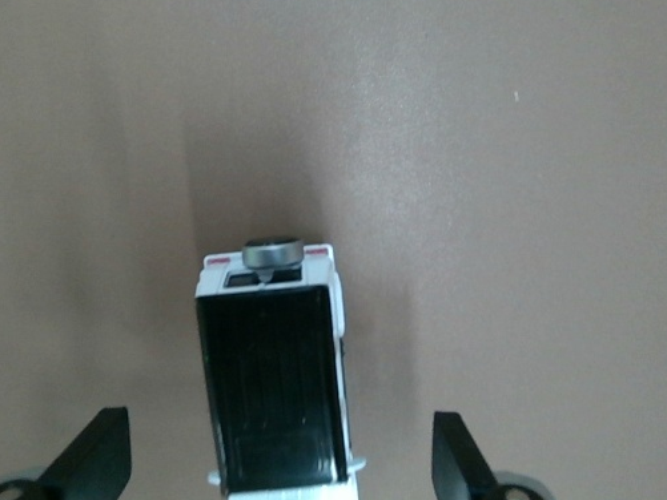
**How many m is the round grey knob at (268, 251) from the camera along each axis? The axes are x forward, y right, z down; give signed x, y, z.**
[0.177, -0.018, 0.005]

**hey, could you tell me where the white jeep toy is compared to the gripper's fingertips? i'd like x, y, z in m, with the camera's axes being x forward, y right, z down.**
[0.003, -0.006, -0.040]

